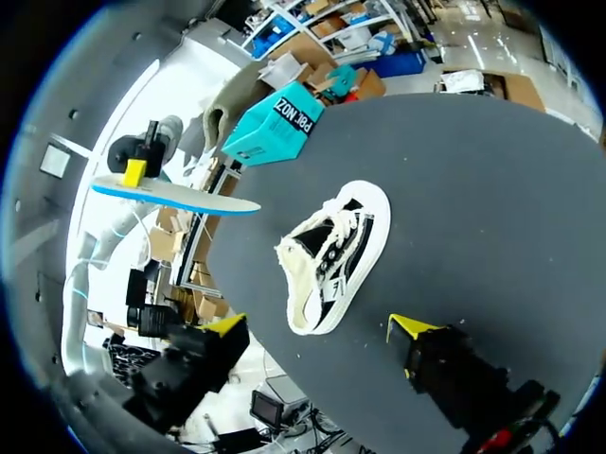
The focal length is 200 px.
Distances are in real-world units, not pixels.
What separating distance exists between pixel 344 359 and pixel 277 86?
2210mm

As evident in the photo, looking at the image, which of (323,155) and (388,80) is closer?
(323,155)

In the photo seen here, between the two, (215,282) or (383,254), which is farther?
(215,282)

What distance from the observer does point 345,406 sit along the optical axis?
232 millimetres

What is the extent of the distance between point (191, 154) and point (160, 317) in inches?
91.22

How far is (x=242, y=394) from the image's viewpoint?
140.6 cm

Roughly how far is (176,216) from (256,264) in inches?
53.15

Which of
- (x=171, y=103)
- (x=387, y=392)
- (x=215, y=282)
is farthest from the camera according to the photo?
(x=171, y=103)

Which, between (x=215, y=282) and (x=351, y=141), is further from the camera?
(x=215, y=282)

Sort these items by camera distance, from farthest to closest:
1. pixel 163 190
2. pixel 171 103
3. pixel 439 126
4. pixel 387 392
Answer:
pixel 171 103 > pixel 439 126 > pixel 387 392 > pixel 163 190

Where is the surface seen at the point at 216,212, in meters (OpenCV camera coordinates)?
(-0.113, -0.033, 0.204)

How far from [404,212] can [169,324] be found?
2.633m

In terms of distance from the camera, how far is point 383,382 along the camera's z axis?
0.215 meters

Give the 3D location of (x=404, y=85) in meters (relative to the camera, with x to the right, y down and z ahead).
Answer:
(0.884, -1.554, 1.371)

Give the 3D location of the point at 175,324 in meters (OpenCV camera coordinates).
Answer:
(-1.716, 1.021, 1.827)

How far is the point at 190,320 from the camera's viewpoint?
7.244 feet

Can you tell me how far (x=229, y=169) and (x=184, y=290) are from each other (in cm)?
203.8

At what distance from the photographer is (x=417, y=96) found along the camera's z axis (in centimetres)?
33.4

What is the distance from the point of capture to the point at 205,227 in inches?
51.07

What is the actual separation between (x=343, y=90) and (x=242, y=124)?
119.3 centimetres

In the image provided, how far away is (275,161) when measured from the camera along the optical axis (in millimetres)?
611

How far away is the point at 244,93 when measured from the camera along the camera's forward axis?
1.453m

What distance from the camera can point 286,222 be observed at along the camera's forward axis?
1.536 ft
